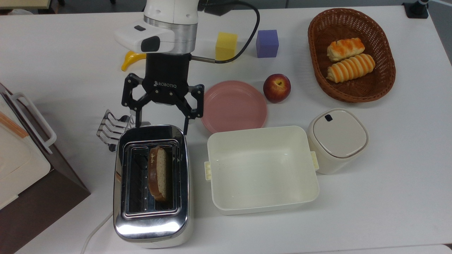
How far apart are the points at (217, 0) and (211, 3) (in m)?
0.014
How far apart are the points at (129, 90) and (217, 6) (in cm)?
22.2
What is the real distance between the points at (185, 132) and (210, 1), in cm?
24.5
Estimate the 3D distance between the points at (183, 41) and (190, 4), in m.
0.056
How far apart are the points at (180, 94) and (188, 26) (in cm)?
12.7
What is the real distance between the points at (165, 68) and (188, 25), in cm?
8.1
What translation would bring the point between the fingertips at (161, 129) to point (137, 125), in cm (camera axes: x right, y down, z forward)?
-4.4, -0.8, -1.6
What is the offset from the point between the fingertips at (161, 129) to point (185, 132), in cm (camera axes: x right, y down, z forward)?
4.8, 0.6, -1.0
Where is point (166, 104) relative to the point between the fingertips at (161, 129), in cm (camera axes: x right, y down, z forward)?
1.6, -4.6, -3.7
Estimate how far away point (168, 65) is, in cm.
52.1
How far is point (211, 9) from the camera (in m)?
0.584
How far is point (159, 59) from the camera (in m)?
0.516
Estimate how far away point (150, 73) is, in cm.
53.4
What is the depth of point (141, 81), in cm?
56.8
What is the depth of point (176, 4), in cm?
47.2
